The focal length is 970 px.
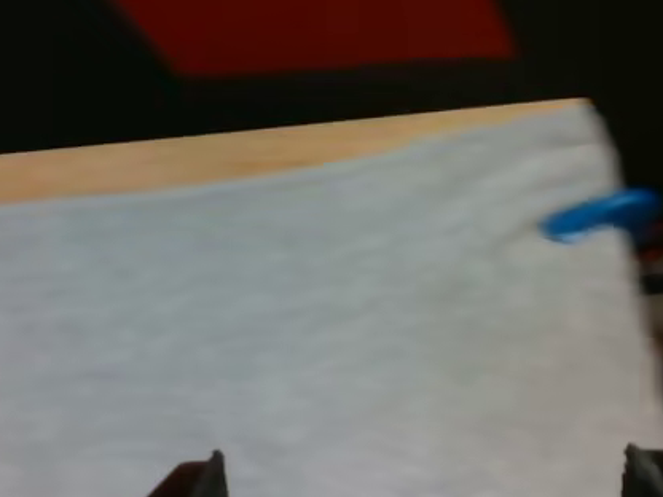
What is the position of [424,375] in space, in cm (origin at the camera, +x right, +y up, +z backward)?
(4.2, -5.8, -43.8)

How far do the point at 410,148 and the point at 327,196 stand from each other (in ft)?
0.167

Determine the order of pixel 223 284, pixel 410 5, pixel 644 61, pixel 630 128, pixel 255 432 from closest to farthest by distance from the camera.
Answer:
pixel 255 432, pixel 223 284, pixel 410 5, pixel 644 61, pixel 630 128

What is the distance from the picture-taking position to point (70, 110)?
0.788 metres

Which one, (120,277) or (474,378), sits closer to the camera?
(474,378)

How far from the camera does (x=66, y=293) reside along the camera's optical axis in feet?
1.527

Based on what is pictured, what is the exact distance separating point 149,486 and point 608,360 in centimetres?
21.0

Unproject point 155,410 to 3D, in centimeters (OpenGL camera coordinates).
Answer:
(-7.8, -7.2, -43.6)

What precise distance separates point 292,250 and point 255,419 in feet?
0.281

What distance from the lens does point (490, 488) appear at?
1.354 ft

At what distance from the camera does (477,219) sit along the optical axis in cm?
47.5

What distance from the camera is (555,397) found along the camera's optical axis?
43.0 cm

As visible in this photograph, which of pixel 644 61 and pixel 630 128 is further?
pixel 630 128

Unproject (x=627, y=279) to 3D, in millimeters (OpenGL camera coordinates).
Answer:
(141, -15, -457)

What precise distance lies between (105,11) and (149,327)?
0.451 m

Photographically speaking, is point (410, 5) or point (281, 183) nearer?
point (281, 183)

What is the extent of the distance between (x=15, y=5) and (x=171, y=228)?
0.426 meters

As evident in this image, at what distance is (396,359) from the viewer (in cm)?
44.2

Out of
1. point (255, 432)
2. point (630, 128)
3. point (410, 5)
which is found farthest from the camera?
point (630, 128)

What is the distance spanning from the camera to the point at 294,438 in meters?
0.427

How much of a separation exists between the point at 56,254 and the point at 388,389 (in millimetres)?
174

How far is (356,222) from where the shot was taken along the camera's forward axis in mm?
477

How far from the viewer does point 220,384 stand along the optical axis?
440 millimetres
